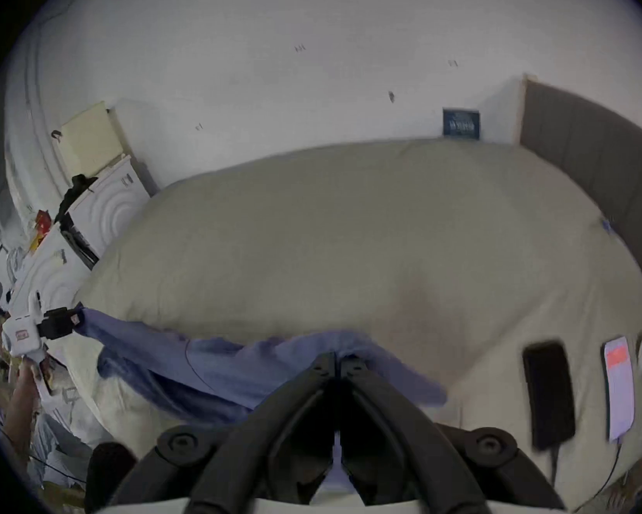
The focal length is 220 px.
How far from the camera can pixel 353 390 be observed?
7.2 cm

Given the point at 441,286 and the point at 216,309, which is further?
the point at 216,309

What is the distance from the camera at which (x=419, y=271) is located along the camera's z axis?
0.312 meters

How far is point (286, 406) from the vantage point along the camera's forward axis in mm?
63

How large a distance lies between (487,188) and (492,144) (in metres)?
0.427

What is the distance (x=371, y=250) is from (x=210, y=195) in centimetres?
70.9

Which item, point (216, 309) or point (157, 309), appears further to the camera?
point (157, 309)

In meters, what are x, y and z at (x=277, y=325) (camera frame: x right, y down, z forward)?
(-0.066, 0.101, 0.315)

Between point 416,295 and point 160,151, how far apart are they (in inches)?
62.50

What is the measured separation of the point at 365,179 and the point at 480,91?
0.713 m

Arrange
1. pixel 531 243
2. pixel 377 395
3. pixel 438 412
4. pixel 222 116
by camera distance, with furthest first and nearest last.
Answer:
1. pixel 222 116
2. pixel 531 243
3. pixel 438 412
4. pixel 377 395

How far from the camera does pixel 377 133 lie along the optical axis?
2.753ft

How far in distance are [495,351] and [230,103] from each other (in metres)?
1.247

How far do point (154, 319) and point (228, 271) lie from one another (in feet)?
0.707

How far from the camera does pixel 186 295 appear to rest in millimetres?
412

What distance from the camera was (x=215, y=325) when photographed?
1.120ft

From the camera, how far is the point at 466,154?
557mm

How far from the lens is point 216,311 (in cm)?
36.2

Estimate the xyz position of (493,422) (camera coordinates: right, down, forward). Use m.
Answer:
(0.184, 0.184, 0.142)

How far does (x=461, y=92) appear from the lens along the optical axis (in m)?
0.605

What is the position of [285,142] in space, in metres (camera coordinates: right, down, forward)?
(-0.178, -0.541, 0.953)

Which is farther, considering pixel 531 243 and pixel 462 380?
pixel 531 243

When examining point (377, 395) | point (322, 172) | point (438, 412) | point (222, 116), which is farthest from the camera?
point (222, 116)
